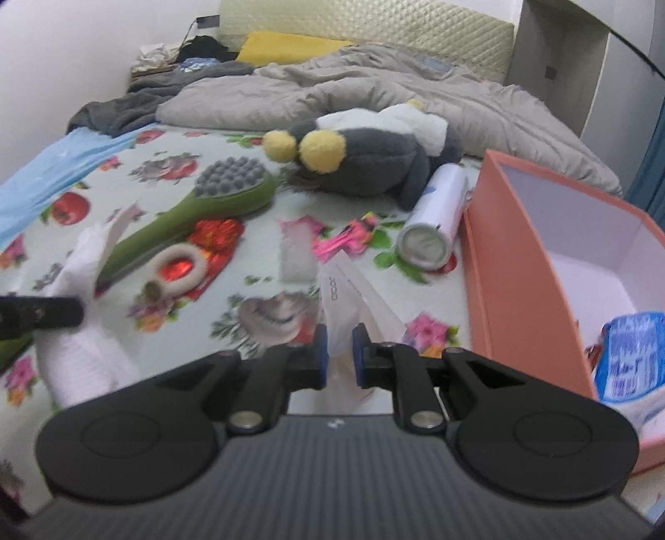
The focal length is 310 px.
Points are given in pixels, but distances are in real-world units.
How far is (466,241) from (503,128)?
1.419ft

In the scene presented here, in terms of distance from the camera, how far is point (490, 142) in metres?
0.591

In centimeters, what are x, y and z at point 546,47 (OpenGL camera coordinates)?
(142.8, 142.5, -136.1)

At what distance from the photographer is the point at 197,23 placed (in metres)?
1.477

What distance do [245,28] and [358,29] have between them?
69.9cm

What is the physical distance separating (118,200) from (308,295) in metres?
0.338

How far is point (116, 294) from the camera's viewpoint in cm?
25.5

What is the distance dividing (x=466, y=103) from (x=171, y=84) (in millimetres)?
905

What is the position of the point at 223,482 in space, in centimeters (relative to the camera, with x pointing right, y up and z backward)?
(-1.9, -3.7, -3.8)

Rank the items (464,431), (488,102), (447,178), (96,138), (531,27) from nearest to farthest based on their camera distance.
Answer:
1. (464,431)
2. (447,178)
3. (96,138)
4. (488,102)
5. (531,27)

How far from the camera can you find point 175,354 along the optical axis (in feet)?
0.729

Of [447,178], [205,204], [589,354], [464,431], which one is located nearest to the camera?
[464,431]

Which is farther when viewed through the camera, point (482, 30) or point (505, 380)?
point (482, 30)

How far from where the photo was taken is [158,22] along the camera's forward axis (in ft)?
4.306

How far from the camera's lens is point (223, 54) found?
1.463 metres

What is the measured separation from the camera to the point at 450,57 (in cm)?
152.1

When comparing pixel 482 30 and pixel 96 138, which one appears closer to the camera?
pixel 96 138

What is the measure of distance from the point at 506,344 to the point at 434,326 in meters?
0.088

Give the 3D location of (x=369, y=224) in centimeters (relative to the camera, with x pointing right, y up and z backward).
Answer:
(3.6, 3.6, -34.4)

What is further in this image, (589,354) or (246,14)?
(246,14)

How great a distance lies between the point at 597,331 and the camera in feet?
0.888

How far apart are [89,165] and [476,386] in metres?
0.650

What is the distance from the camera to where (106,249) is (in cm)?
16.5
